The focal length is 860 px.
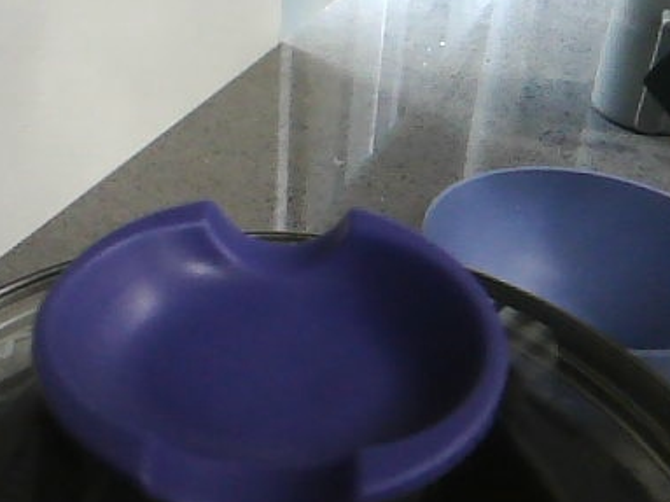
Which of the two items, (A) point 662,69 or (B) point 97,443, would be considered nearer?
(B) point 97,443

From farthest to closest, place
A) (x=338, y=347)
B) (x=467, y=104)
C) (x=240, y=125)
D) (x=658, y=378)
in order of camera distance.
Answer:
(x=467, y=104)
(x=240, y=125)
(x=658, y=378)
(x=338, y=347)

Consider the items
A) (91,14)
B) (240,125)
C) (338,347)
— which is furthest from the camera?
(240,125)

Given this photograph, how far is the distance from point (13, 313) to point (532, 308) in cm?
10.7

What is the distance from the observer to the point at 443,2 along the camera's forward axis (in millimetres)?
893

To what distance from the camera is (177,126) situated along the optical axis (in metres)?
0.621

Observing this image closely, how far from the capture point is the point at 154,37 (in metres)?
0.568

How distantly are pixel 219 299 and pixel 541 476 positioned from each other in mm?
47

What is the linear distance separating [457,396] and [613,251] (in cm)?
38.1

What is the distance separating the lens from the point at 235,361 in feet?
0.357

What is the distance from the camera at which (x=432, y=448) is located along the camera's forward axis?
0.089 meters

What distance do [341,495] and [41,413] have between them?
3.4cm

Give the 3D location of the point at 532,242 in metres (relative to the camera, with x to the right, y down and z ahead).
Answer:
(0.104, -0.005, 0.467)

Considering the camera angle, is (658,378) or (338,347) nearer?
(338,347)

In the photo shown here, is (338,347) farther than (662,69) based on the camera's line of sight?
No

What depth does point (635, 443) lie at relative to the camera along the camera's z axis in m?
0.170

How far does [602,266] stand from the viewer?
1.517ft

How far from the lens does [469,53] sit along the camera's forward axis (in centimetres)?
77.9

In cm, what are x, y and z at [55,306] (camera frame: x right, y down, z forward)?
(-3.3, 0.7, 10.2)

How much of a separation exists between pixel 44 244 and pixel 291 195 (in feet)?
0.520

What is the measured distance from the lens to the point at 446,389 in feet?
0.338

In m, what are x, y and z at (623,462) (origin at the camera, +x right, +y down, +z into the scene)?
(0.053, 0.039, 0.169)
